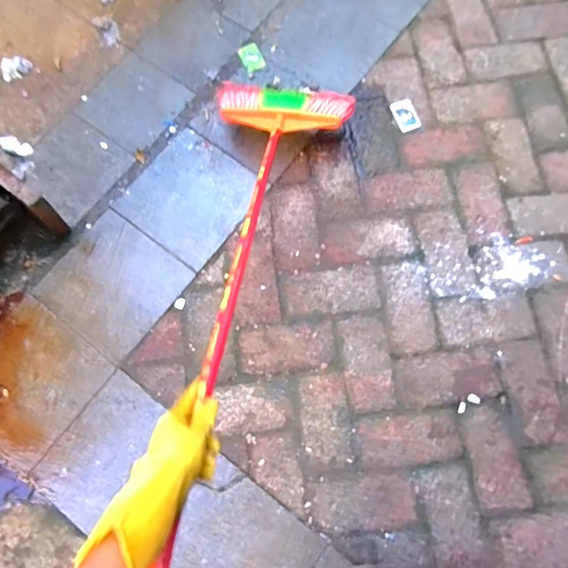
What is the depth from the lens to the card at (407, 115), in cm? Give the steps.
Edge pixels: (398, 101), (412, 130)
Physical size across the line of sight ≈ 9.1 cm
Size in pixels = √((412 - 398)² + (130 - 101)²) = 32 px
Focal length ≈ 450 px
Distance from the camera = focal length × physical size / size in pixels = 450 × 9.1 / 32 = 128.0 cm
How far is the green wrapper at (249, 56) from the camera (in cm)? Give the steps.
Edge pixels: (245, 45), (257, 71)
Physical size across the line of sight ≈ 8.3 cm
Size in pixels = √((257 - 245)² + (71 - 45)²) = 29 px
Distance from the camera = focal length × physical size / size in pixels = 450 × 8.3 / 29 = 128.8 cm
